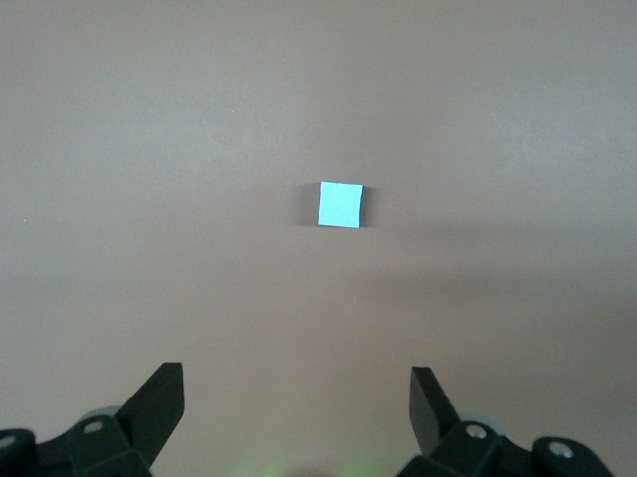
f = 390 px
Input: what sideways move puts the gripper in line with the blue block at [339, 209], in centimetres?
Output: 3.6 to the right
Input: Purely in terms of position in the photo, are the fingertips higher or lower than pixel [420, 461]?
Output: higher
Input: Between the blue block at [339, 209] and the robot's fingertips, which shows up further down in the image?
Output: the robot's fingertips
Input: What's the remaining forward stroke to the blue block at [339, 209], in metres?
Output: 0.396
